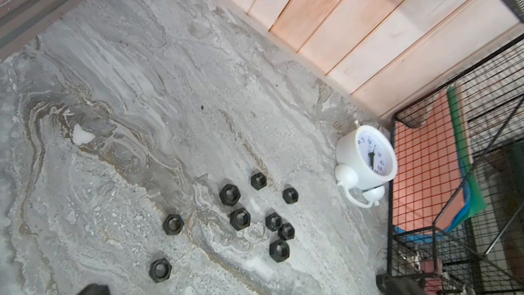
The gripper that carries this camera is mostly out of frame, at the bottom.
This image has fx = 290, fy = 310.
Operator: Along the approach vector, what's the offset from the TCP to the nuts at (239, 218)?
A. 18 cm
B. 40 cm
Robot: A.
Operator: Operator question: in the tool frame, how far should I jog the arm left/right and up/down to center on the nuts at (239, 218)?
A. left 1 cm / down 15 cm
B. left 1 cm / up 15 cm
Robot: A.
